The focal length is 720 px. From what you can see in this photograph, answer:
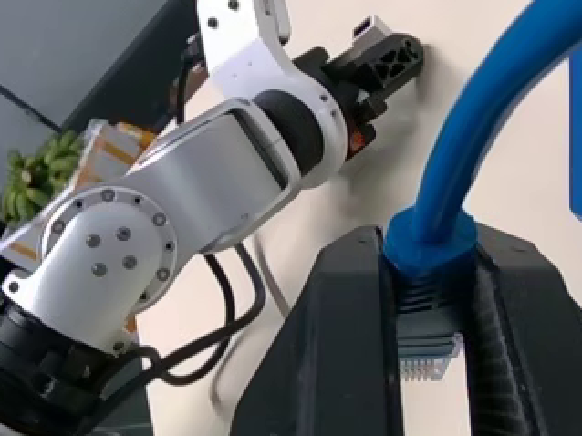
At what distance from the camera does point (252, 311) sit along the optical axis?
0.41 m

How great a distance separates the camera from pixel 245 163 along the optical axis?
32.3cm

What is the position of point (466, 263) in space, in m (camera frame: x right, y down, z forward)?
(0.021, 0.005, 0.083)

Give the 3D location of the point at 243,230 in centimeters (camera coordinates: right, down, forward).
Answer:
(-2.1, 0.5, 32.9)

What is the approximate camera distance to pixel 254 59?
1.171ft

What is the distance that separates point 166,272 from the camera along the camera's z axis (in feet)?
1.04

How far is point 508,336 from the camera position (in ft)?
0.23

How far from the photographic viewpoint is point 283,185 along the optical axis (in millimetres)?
342

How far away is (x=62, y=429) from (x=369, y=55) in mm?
237

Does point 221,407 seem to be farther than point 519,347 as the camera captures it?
Yes

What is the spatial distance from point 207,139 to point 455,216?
0.792ft

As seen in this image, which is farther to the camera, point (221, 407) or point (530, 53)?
point (221, 407)

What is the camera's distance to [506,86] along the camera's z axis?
63mm

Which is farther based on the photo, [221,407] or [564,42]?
[221,407]

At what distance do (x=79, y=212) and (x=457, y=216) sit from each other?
244 mm

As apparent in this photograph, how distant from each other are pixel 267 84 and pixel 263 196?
62 millimetres

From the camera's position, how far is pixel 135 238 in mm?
305

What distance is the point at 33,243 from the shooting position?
321 millimetres

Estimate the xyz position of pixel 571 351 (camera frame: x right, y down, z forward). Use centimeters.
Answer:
(2.7, 1.3, 6.7)

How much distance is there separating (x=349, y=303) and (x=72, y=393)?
0.26 m
